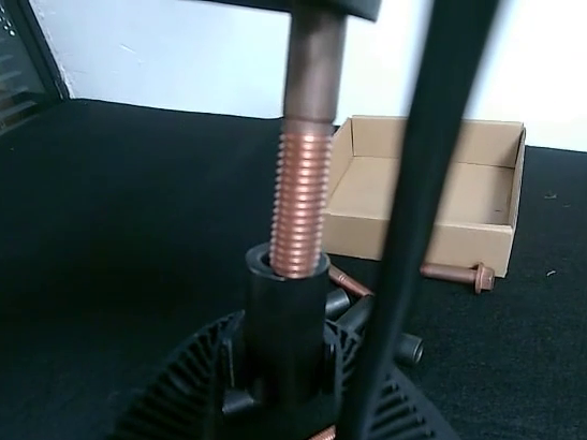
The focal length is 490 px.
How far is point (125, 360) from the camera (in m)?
0.290
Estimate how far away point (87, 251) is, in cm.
39.2
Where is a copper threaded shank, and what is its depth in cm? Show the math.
Location: (304, 152)
Edges: (293, 276), (306, 133)
Size in the image = √((306 - 293)² + (276 - 133)²) = 144 px
Real size ≈ 2.9 cm
Distance = focal length · real size / size in the image = 490 · 2.9 / 144 = 9.9 cm
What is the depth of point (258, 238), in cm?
37.3
